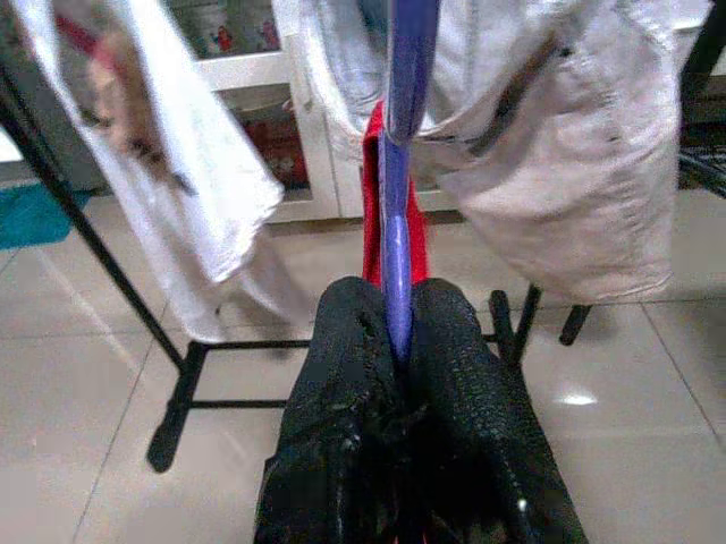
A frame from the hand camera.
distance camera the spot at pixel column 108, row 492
78.1 cm

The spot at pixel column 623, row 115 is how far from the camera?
36.3 cm

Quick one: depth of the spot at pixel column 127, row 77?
37.8 cm

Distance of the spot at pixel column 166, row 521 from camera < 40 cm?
nope

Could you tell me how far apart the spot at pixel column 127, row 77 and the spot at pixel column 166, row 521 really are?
68.6 cm

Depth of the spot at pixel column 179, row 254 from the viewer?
58.9 cm

